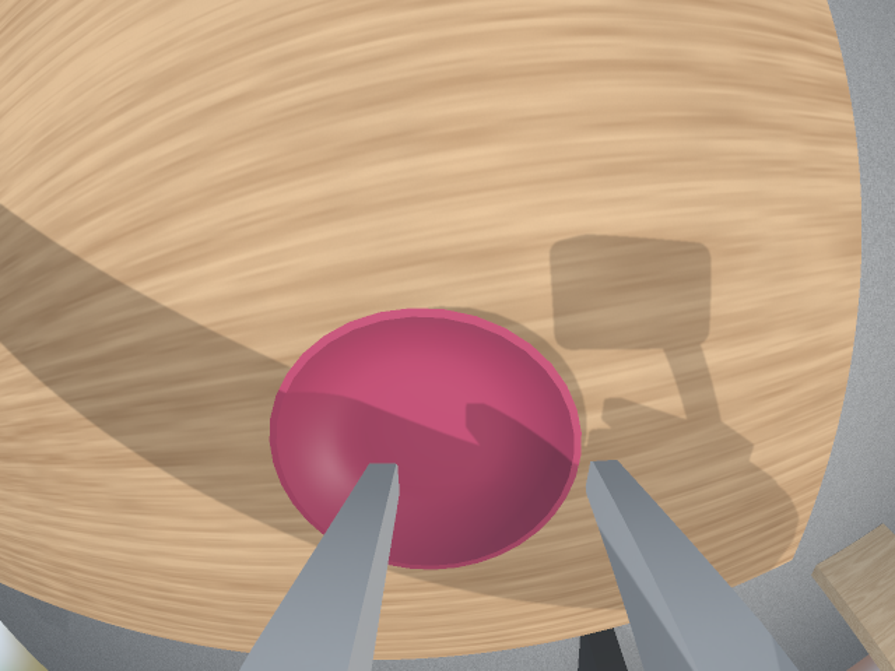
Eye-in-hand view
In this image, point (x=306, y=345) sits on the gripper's left.
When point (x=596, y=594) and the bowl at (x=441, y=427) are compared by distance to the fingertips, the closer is the bowl at (x=441, y=427).
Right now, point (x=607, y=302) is 93 mm from the gripper tips.
